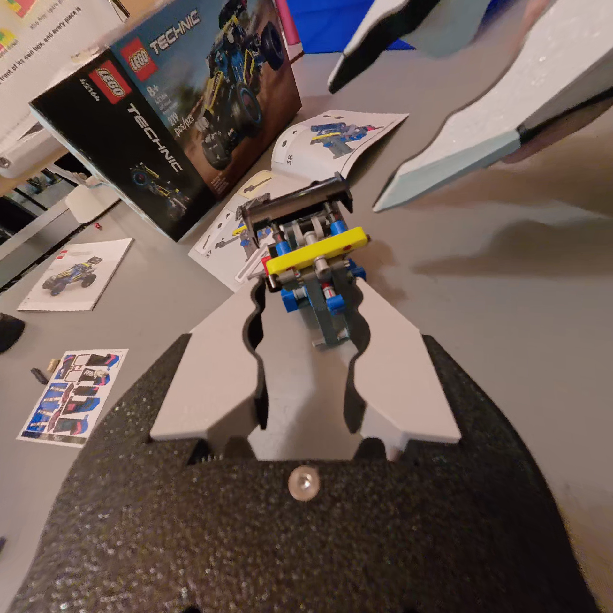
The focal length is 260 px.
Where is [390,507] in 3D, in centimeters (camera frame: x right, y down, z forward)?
(1.5, 3.7, 4.7)

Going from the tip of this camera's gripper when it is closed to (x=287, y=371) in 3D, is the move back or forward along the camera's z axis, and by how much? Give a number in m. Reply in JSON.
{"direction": "forward", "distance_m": 0.022}

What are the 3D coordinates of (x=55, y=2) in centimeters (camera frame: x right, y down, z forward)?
(-27.1, -32.7, 27.7)

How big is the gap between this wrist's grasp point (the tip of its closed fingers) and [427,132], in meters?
0.218

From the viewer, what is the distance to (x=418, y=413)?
67 mm

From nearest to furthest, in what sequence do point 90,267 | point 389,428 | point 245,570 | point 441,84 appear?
1. point 245,570
2. point 389,428
3. point 441,84
4. point 90,267

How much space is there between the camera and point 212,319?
3.98 inches

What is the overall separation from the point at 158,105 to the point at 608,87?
284 mm

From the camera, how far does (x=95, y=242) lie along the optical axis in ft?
1.155

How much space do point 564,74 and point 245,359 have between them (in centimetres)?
13.7

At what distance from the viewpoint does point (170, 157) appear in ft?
0.806

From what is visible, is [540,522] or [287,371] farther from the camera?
[287,371]

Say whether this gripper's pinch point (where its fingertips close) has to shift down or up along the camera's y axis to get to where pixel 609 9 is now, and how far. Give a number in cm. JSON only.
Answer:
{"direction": "up", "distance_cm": 7.2}

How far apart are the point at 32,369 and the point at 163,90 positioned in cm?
29.0

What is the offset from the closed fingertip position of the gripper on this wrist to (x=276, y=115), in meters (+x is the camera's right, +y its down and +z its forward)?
(-0.037, -0.227, 0.172)

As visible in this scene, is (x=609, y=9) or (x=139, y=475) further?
(x=609, y=9)

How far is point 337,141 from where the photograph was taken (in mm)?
257

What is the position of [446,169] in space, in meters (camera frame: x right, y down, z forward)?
(0.061, -0.059, 0.111)

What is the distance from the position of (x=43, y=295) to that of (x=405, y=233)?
0.417 m

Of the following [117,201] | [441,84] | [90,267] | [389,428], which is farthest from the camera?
[117,201]

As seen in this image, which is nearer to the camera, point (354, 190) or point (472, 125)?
point (472, 125)

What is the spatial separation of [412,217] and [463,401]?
0.172 metres

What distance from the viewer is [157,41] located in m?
0.208

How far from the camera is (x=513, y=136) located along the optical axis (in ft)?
0.307

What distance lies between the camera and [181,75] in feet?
0.749

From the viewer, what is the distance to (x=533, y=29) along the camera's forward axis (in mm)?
86
